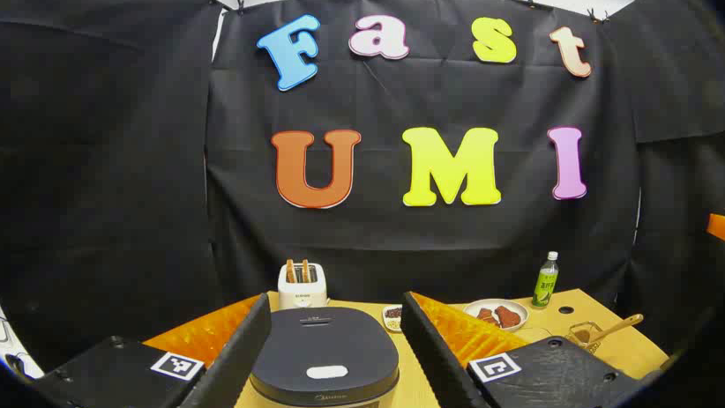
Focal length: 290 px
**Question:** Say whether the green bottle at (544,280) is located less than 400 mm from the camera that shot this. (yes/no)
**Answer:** No.

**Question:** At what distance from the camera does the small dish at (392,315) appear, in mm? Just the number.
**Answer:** 784

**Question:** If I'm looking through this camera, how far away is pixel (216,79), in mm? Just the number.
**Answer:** 918

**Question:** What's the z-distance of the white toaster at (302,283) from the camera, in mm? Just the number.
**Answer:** 710

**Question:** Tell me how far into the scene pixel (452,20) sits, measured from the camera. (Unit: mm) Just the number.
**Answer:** 861

